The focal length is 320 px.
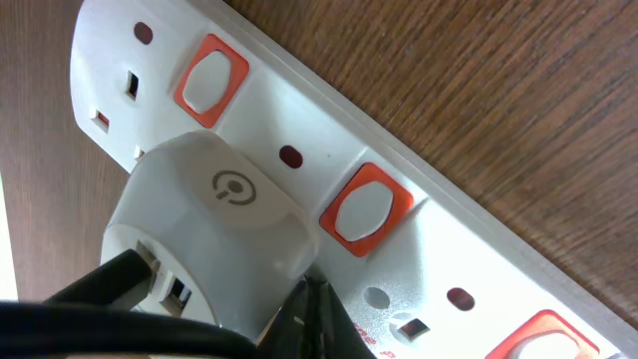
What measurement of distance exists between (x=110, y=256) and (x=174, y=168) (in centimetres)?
3.0

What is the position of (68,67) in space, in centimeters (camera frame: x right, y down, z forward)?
(-11.8, -5.3, 15.2)

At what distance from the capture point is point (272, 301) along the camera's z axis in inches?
2.73

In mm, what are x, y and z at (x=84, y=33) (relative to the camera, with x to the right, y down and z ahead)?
(-71, -45, 98)

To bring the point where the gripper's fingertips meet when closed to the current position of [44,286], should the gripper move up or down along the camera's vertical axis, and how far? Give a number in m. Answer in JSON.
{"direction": "down", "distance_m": 0.065}

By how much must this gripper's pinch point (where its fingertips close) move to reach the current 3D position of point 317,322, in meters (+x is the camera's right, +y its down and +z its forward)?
(0.000, -0.003, -0.023)

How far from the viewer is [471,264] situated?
7.7 cm

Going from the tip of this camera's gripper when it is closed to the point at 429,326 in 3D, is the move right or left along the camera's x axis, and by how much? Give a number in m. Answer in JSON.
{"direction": "right", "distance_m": 0.030}

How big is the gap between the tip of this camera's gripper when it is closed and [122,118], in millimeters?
85

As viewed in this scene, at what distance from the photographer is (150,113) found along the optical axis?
0.099 metres

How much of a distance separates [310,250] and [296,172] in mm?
20

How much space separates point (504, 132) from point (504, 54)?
0.062 feet

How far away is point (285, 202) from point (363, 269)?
0.100ft

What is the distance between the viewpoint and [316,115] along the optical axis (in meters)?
0.080

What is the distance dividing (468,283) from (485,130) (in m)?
0.039

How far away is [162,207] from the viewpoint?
0.062 m

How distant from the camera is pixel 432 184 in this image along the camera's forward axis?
0.082 meters

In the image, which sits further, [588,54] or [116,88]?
[116,88]

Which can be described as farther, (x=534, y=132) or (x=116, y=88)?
(x=116, y=88)

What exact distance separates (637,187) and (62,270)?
34.6cm

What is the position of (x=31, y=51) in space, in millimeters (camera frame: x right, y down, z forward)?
(-143, -64, 161)

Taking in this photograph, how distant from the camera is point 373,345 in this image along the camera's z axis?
0.315ft

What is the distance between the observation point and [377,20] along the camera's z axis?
85 mm

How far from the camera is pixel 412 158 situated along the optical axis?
88mm

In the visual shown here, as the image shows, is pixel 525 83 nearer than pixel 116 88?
Yes
